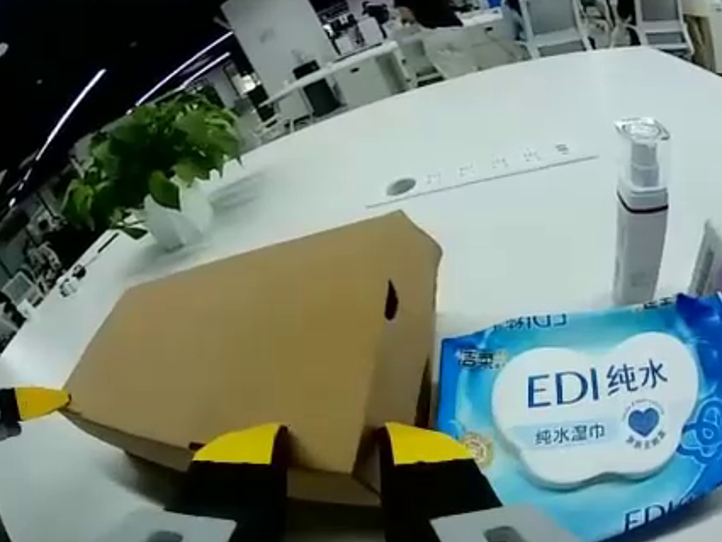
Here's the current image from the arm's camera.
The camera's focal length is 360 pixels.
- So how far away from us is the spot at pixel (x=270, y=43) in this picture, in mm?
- 4509 mm
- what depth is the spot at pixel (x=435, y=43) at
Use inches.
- 86 in
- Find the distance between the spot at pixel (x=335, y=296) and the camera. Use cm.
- 16 cm
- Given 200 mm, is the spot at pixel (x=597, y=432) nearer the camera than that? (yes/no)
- yes
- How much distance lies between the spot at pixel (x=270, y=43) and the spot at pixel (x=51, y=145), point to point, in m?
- 4.13 m
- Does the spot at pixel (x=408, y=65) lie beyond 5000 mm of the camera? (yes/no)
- no
